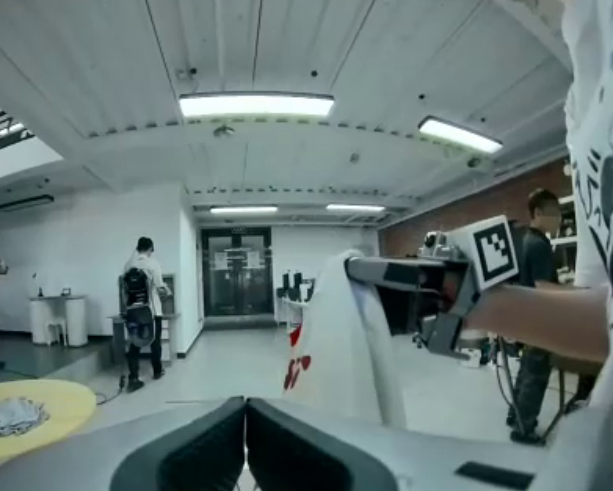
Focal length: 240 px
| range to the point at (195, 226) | 4.5 m |
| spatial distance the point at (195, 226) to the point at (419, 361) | 4.6 m |
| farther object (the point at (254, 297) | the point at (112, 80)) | the point at (254, 297) |
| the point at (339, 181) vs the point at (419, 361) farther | the point at (339, 181) |
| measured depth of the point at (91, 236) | 2.8 m |
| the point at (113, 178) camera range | 2.7 m |
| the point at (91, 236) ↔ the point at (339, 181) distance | 4.4 m |
